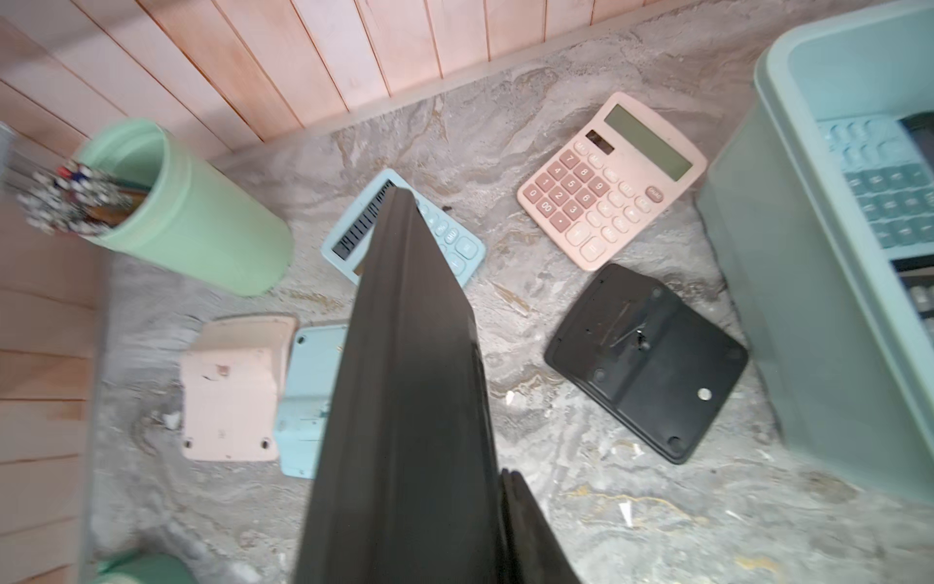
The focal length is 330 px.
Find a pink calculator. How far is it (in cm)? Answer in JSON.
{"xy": [614, 177], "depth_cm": 32.9}
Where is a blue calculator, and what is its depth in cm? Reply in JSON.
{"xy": [345, 246], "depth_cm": 35.0}
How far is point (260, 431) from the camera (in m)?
0.333
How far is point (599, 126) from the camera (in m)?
0.344
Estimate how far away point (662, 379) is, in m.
0.283
